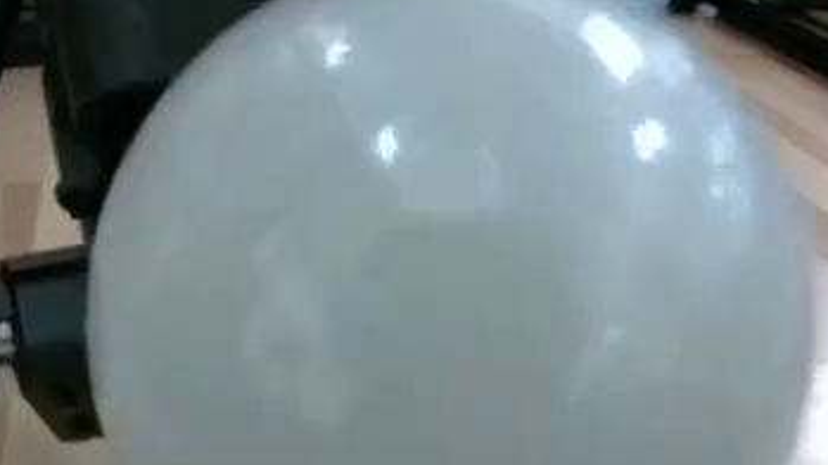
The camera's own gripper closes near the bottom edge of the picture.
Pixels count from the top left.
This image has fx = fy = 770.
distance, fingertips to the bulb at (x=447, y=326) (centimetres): 6
